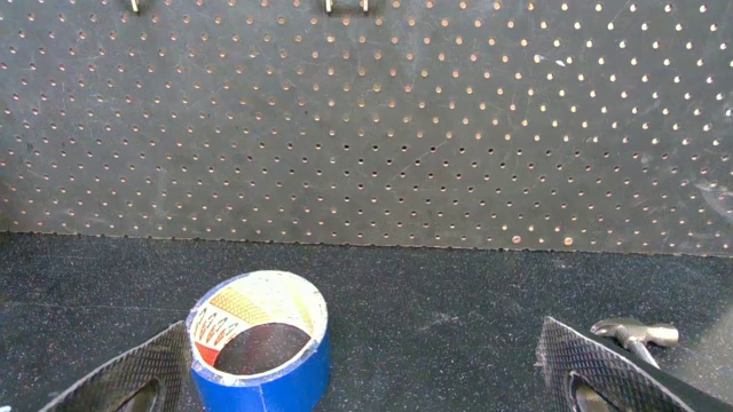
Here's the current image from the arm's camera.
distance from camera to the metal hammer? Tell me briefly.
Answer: The metal hammer is at a depth of 10.6 inches.
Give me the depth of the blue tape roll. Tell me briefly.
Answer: The estimated depth of the blue tape roll from the camera is 8.5 inches.
